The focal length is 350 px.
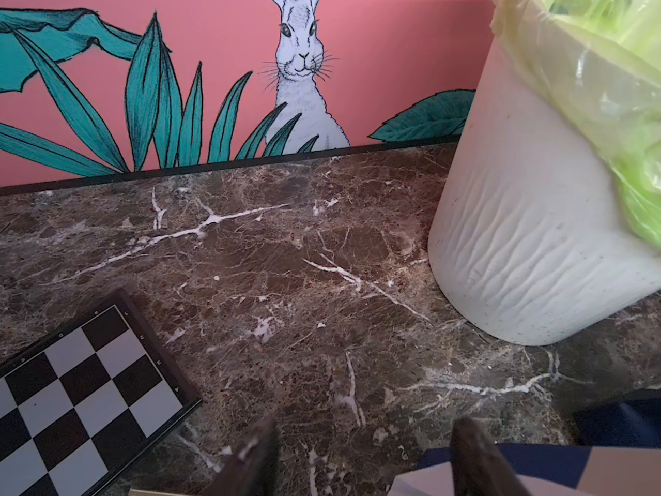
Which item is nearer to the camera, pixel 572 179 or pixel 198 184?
pixel 572 179

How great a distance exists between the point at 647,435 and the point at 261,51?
0.55 metres

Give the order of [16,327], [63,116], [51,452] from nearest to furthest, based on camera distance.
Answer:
[51,452], [16,327], [63,116]

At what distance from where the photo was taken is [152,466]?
0.33 metres

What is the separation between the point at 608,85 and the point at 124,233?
1.632 feet

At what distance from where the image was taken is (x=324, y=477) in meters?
0.32

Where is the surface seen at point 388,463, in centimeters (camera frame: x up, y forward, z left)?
(-19.0, 33.1, -5.7)

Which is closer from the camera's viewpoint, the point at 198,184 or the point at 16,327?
the point at 16,327

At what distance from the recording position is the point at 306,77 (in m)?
0.49

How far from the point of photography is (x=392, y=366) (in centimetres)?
38.0

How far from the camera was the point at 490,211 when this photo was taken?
296 millimetres

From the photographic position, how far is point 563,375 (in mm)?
381

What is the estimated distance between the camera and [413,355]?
15.27 inches

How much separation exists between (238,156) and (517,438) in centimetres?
51.3

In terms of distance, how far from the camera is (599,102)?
6.91 inches

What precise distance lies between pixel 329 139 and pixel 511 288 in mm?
377

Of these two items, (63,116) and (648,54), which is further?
(63,116)

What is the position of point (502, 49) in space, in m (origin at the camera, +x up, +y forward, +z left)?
(0.136, 0.240, -0.126)

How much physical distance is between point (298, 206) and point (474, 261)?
0.25 m

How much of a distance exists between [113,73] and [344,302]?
37.3 cm

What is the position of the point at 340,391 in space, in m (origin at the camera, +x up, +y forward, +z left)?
(-0.138, 0.365, -0.012)

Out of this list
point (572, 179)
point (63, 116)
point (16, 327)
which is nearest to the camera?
point (572, 179)

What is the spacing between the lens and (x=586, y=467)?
0.16m
